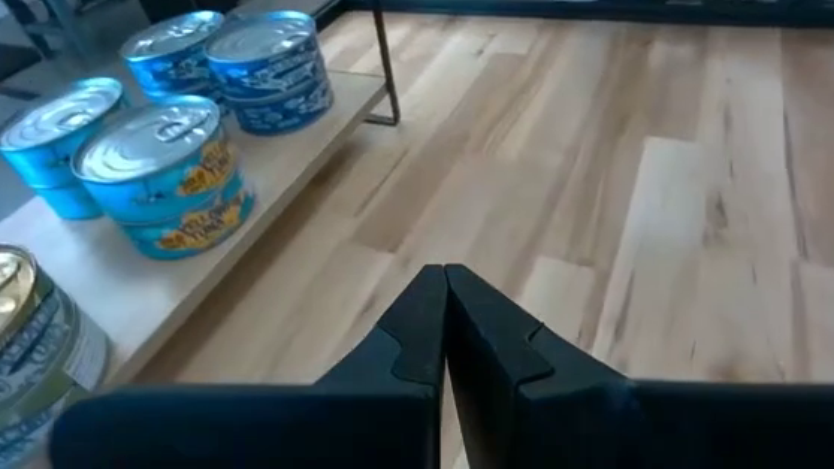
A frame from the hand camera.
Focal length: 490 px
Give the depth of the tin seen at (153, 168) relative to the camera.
approximately 10.0 in
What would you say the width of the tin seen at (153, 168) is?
approximately 3.0 in
